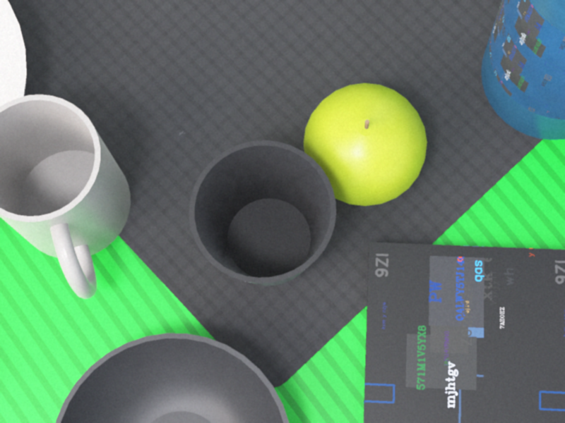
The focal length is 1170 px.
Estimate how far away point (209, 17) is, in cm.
75.9
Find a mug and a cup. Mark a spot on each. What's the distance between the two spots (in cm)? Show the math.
Mug: pixel (54, 178), depth ≈ 73.3 cm
Cup: pixel (263, 212), depth ≈ 72.2 cm
Difference across the image ≈ 13.3 cm
Depth difference = 73.3 - 72.2 = 1.1 cm
Straight-line distance = √(difference across the image² + depth difference²) = √(13.3² + 1.1²) = 13.3 cm
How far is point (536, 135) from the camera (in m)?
0.726
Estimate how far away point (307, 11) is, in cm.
75.8
